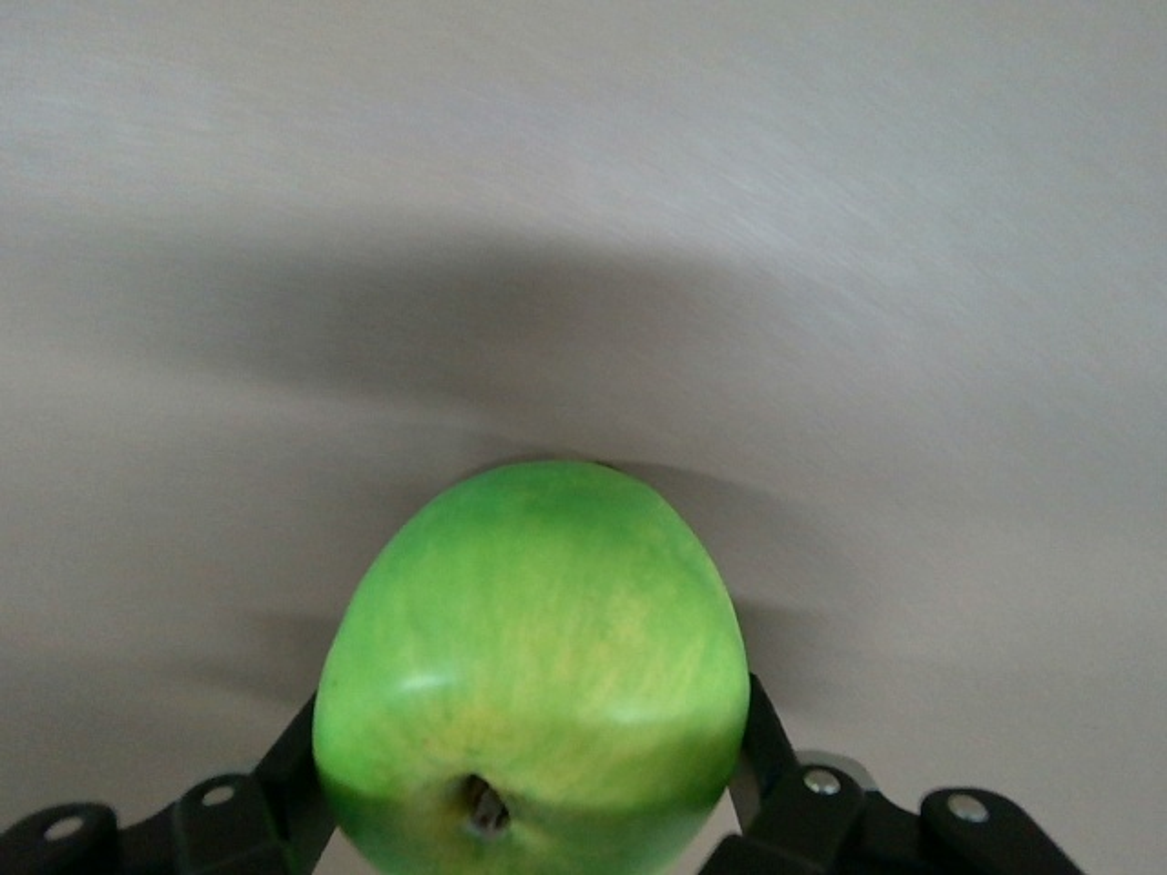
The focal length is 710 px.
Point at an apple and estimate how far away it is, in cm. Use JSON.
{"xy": [533, 697], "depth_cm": 10.0}
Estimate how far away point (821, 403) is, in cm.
15.5
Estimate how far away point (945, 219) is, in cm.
14.4
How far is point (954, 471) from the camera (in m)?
0.156
